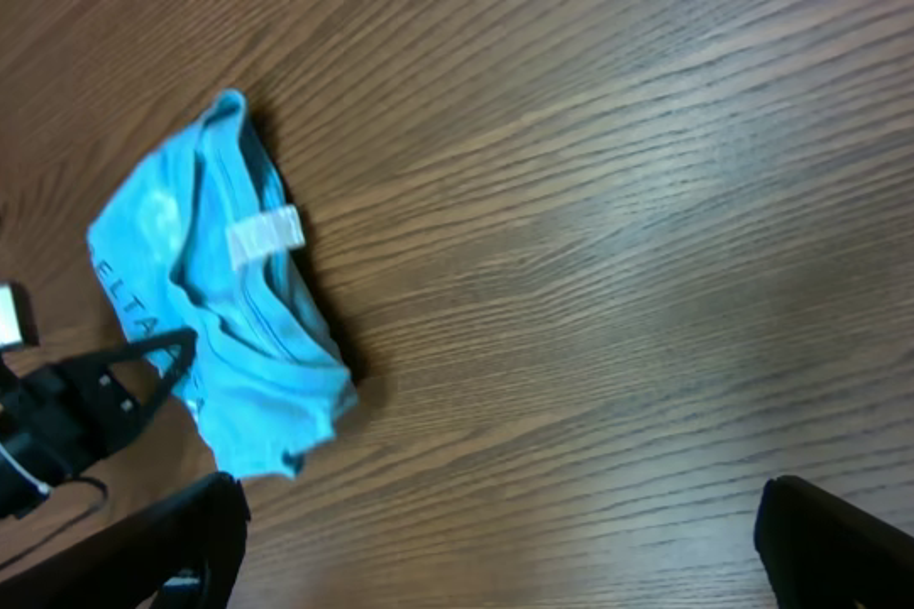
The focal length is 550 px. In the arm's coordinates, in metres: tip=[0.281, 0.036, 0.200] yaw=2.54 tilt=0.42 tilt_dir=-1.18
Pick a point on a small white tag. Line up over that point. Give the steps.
Small white tag: at (263, 235)
Where the gripper would land: (644, 293)
Gap right in the image ≈ -0.232 m
Gap up in the image ≈ 0.024 m
Image right, in the arm's axes = (cos(yaw), sin(yaw)) = (cos(2.54), sin(2.54)) = (-0.824, 0.566)
Image up, in the arm's axes = (-sin(yaw), cos(yaw)) = (-0.566, -0.824)
Move = gap right × image right + gap up × image up = -0.232 × (-0.824, 0.566) + 0.024 × (-0.566, -0.824) = (0.178, -0.151) m
New position = tip + move = (0.281, 0.036) + (0.178, -0.151) = (0.459, -0.115) m
Length of the move = √(0.178² + (-0.151)²) = 0.233 m
Lined up already (within 0.02 m)? 0.233 ≥ 0.02, so no
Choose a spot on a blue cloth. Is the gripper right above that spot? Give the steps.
Blue cloth: at (266, 391)
Where the gripper would land: (644, 293)
Gap right in the image ≈ -0.221 m
Gap up in the image ≈ -0.072 m
Image right, in the arm's axes = (cos(yaw), sin(yaw)) = (cos(2.54), sin(2.54)) = (-0.824, 0.566)
Image up, in the arm's axes = (-sin(yaw), cos(yaw)) = (-0.566, -0.824)
Move = gap right × image right + gap up × image up = -0.221 × (-0.824, 0.566) + (-0.072) × (-0.566, -0.824) = (0.223, -0.066) m
New position = tip + move = (0.281, 0.036) + (0.223, -0.066) = (0.504, -0.030) m
Length of the move = √(0.223² + (-0.066)²) = 0.233 m
Lined up (within 0.02 m)? 0.233 ≥ 0.02, so no
